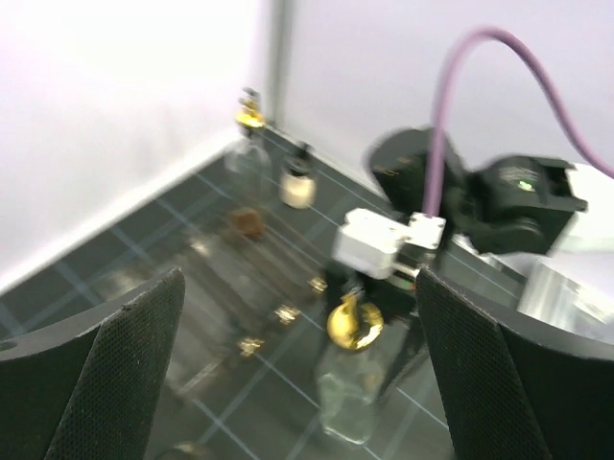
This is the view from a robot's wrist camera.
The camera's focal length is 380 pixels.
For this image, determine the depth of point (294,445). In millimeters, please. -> 529
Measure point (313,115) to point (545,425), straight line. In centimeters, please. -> 91.7
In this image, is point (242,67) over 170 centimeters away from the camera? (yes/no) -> No
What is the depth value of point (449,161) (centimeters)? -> 29.7
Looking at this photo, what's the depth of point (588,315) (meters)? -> 0.734
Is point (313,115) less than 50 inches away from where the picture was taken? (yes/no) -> Yes
